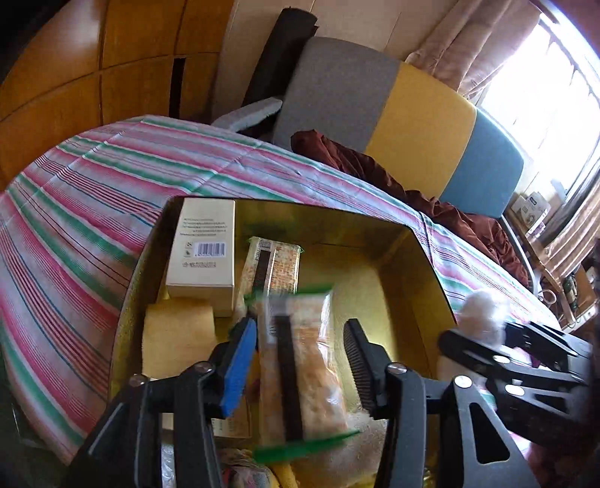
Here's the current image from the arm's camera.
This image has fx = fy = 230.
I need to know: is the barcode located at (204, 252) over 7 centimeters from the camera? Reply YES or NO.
YES

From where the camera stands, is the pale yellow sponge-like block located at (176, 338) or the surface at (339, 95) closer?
the pale yellow sponge-like block located at (176, 338)

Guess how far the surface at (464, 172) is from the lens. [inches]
28.9 inches

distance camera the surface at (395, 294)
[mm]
254 millimeters

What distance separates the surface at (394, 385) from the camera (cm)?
6.9 centimeters

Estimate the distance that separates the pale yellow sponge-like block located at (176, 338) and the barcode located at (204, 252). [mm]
68 millimeters

